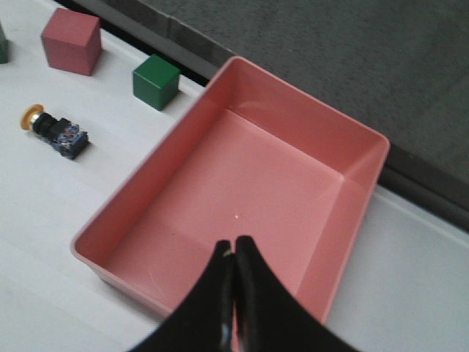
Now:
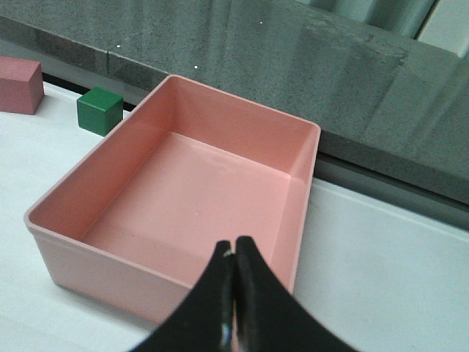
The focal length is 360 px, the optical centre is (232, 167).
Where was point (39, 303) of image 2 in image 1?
[85, 294]
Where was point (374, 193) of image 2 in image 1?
[433, 211]
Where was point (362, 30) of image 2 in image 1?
out of view
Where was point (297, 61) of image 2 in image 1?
[384, 34]
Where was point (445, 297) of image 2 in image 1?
out of view
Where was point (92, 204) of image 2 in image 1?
[138, 203]
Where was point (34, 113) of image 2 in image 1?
[91, 73]
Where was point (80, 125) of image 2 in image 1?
[134, 94]
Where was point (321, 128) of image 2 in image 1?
[391, 143]
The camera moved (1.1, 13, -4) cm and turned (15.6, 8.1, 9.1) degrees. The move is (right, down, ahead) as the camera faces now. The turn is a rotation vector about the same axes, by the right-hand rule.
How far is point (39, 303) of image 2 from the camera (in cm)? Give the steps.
In image 1: (85, 294)
Lens distortion: small
Corrected for the turn = (85, 294) rotated by (-15.6, -8.1, -9.1) degrees = (27, 469)
Shift in y = 469 - 303 = 166 px
Pixels from centre = 469 - 167 = 302 px
Depth = (focal length · move down - pixels from centre · move ahead) / shift = (360 · 13 - 302 · (-4)) / 166 = (4680 - (-1208)) / 166 = 5888 / 166 = 35.5 cm
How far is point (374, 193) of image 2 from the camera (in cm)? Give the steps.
In image 1: (433, 211)
Lens distortion: small
Corrected for the turn = (433, 211) rotated by (-15.6, -8.1, -9.1) degrees = (392, 280)
Shift in y = 280 - 193 = 87 px
Pixels from centre = 280 - 167 = 113 px
Depth = (focal length · move down - pixels from centre · move ahead) / shift = (360 · 13 - 113 · (-4)) / 87 = (4680 - (-452)) / 87 = 5132 / 87 = 59.0 cm
